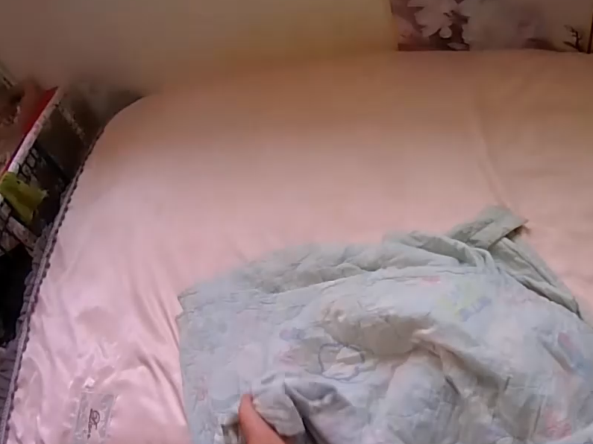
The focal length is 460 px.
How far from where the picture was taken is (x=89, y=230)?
4.256 feet

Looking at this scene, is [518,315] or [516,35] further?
[516,35]

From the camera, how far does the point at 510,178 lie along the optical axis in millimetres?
989

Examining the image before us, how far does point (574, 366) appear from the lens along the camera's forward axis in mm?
621

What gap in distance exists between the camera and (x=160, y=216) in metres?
1.236

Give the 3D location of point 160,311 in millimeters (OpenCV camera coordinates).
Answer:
(-332, 199, 1053)

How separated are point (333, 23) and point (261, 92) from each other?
0.995 ft

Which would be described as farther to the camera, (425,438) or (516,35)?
(516,35)

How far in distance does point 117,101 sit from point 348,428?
1.477 meters

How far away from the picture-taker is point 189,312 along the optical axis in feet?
3.286

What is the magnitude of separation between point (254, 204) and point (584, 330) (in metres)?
0.811

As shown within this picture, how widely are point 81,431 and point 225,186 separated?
0.716 m

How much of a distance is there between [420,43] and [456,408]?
1.085 m

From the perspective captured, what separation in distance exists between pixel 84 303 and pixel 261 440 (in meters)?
0.806

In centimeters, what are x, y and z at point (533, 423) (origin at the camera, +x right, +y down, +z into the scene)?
(36.0, 31.1, 59.1)

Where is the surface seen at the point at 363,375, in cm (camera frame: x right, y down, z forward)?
(12.1, 28.6, 81.8)

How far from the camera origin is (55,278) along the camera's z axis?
1.229 metres

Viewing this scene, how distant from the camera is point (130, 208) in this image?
128.2 centimetres

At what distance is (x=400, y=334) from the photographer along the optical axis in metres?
0.764

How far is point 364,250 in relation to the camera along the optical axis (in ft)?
3.052
